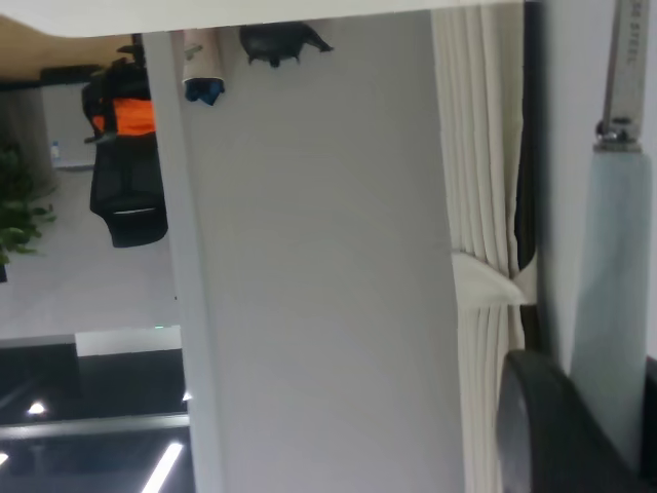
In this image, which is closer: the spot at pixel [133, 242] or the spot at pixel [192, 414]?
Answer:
the spot at pixel [192, 414]
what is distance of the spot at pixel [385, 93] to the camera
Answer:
1.37m
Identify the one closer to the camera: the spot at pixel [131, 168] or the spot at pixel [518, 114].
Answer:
the spot at pixel [518, 114]
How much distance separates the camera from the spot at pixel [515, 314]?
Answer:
1.20m
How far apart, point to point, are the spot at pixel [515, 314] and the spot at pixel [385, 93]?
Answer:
0.55m
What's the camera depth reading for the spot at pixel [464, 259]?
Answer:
1.23m
